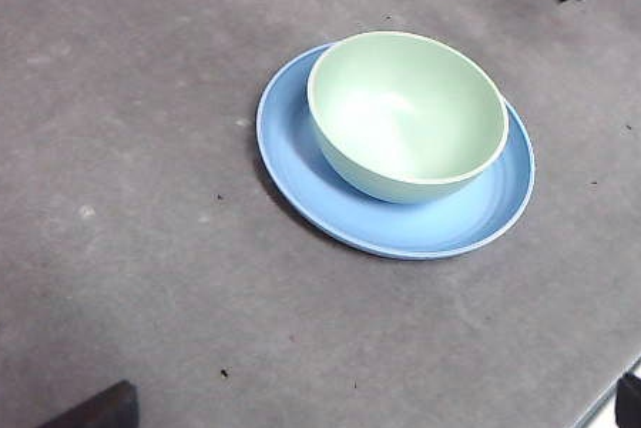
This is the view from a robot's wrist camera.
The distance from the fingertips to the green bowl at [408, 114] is thirty-eight centimetres.
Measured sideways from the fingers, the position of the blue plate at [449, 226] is five centimetres to the right.
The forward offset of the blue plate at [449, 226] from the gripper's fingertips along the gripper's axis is thirty-one centimetres.
